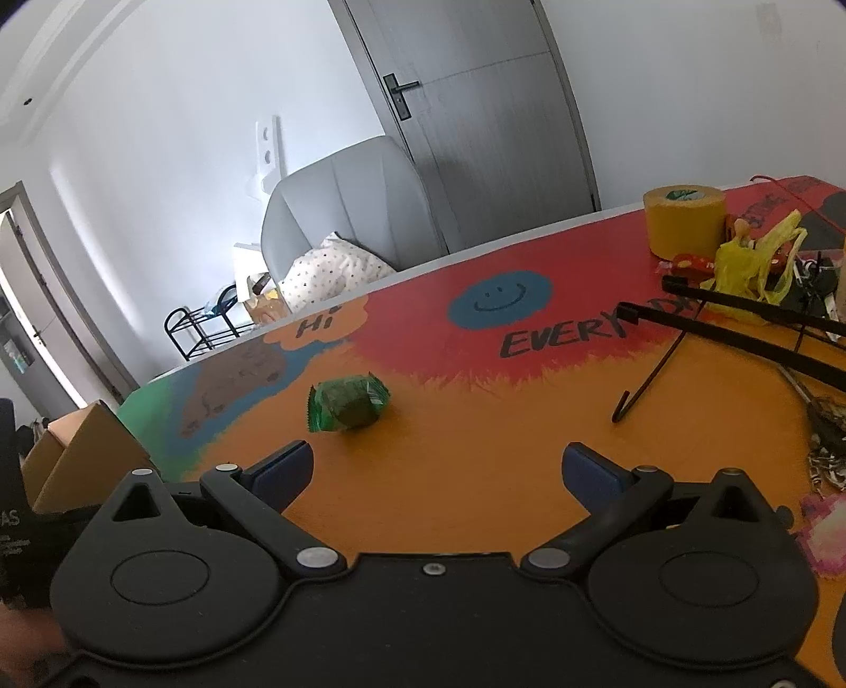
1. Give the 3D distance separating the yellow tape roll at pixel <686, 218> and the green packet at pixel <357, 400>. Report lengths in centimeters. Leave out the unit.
29.1
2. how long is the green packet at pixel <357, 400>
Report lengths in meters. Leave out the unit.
0.057
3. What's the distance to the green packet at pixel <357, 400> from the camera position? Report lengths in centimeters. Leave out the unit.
25.6
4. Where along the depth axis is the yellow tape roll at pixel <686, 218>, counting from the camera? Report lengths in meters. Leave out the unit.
0.262
